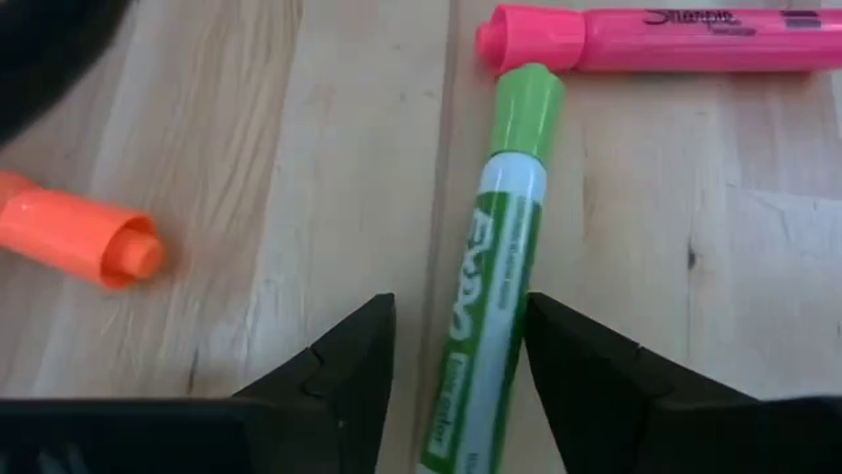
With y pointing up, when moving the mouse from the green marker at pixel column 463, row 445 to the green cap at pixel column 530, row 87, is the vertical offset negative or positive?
positive
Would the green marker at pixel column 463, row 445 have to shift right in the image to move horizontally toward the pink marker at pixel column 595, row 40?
yes
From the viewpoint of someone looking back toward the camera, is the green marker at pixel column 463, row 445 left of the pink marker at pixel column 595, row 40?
no
